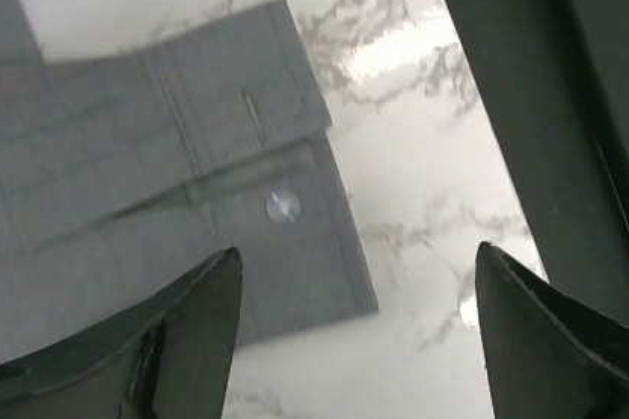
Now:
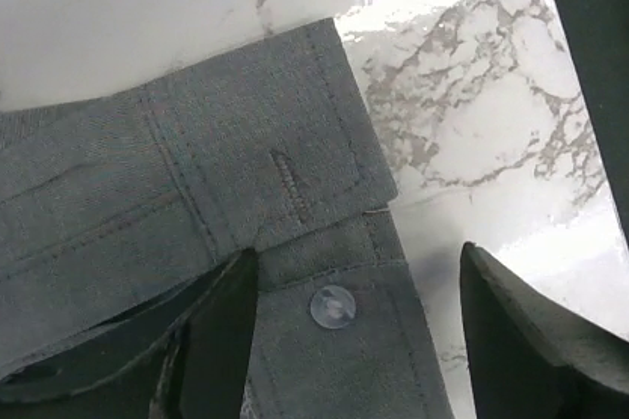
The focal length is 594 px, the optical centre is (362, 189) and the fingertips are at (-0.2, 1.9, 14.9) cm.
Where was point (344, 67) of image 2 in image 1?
[292, 29]
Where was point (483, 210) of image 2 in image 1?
[388, 121]
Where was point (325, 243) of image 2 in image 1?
[277, 156]
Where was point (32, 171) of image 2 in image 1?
[73, 103]
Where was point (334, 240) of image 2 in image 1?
[284, 154]
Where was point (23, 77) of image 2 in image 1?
[62, 34]
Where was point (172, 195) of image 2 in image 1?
[170, 122]
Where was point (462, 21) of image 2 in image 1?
out of view
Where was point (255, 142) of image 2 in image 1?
[229, 84]
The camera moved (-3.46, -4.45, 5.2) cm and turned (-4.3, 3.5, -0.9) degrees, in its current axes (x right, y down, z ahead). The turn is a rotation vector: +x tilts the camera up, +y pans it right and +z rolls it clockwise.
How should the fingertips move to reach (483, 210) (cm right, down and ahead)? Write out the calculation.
In image 1: (388, 121)
Lens distortion: small
Corrected for the turn = (388, 121) rotated by (4.3, -3.5, 0.9) degrees = (353, 76)
Shift in y = 76 − 210 = -134 px
Pixels from centre = 76 − 189 = -113 px
Depth = (focal length × move down − pixels from centre × move ahead) ÷ shift = (594 × (-4.45) − (-113) × 5.2) ÷ (-134) = (-2643.3 − (-587.6)) ÷ (-134) = -2055.7 ÷ (-134) = 15.3 cm
Right of the camera = (x − centre x) × depth ÷ focal length = (483 − 362) × 15.3 ÷ 594 = 3.1 cm
Down from the camera = (y − centre y) × depth ÷ focal length = (210 − 189) × 15.3 ÷ 594 = 0.5 cm
Offset = (right, down, depth) − fingertips = (3.1, 0.5, 15.3) − (-0.2, 1.9, 14.9) = (3.3, -1.4, 0.4) cm
Would the fingertips close on that exact spot? maybe
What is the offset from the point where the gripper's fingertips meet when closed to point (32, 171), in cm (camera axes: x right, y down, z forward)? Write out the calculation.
In image 1: (73, 103)
Lens distortion: small
Corrected for the turn = (73, 103) rotated by (4.3, -3.5, 0.9) degrees = (24, 48)
Shift in y = 48 − 171 = -123 px
Pixels from centre = 48 − 189 = -141 px
Depth = (focal length × move down − pixels from centre × move ahead) ÷ shift = (594 × (-4.45) − (-141) × 5.2) ÷ (-123) = (-2643.3 − (-733.2)) ÷ (-123) = -1910.1 ÷ (-123) = 15.5 cm
Right of the camera = (x − centre x) × depth ÷ focal length = (32 − 362) × 15.5 ÷ 594 = -8.6 cm
Down from the camera = (y − centre y) × depth ÷ focal length = (171 − 189) × 15.5 ÷ 594 = -0.5 cm
Offset = (right, down, depth) − fingertips = (-8.6, -0.5, 15.5) − (-0.2, 1.9, 14.9) = (-8.4, -2.4, 0.6) cm
Would the fingertips close on that exact spot? no
